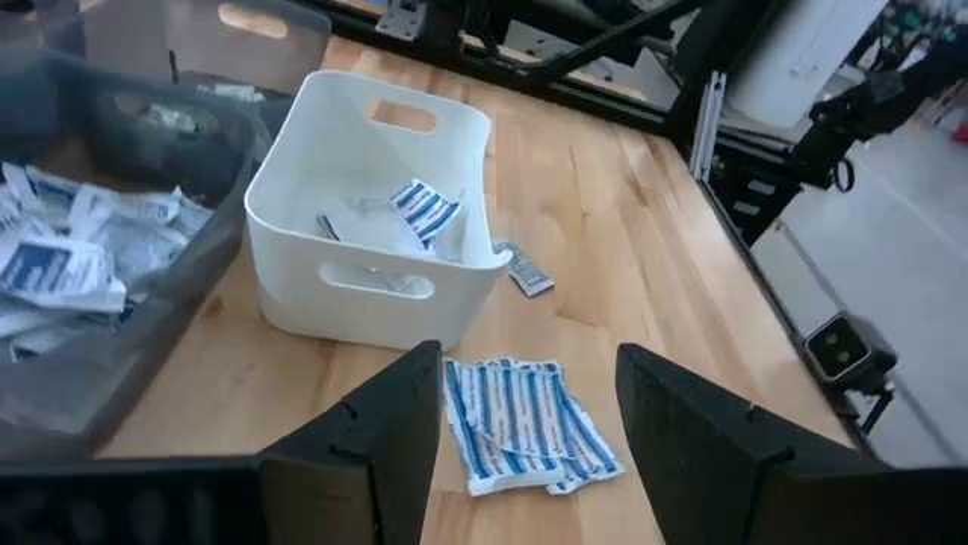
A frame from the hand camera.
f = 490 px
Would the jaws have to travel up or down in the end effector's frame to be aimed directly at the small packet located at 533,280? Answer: Move the gripper down.
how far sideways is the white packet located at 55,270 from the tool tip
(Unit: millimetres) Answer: My estimate is 205 mm left.
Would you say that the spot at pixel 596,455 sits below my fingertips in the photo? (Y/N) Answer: Y.
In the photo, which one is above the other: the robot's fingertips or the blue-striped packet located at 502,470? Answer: The robot's fingertips appear above the blue-striped packet located at 502,470 in the photo.
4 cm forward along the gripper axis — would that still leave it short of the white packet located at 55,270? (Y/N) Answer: Y
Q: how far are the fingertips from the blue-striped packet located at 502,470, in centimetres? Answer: The blue-striped packet located at 502,470 is 16.7 cm away.
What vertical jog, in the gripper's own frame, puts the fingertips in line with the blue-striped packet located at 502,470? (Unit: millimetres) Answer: Move 126 mm down.
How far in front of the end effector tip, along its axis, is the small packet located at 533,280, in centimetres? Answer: Something like 26.1 cm.
